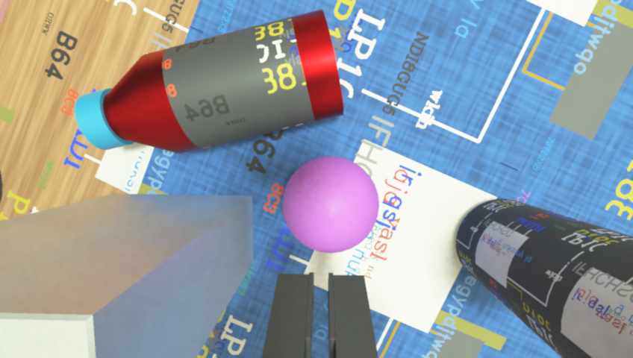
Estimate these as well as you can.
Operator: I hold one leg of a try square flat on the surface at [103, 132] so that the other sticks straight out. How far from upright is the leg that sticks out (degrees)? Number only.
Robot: 32
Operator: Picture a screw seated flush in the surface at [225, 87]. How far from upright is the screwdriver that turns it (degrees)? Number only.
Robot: 8
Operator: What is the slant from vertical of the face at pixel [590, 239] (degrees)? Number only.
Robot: 0
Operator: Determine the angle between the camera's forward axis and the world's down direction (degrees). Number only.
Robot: 7
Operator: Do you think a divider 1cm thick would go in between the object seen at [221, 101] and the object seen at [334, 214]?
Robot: yep
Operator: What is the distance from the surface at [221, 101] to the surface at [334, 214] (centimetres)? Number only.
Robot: 7
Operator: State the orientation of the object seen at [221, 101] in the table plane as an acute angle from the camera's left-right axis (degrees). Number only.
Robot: 13
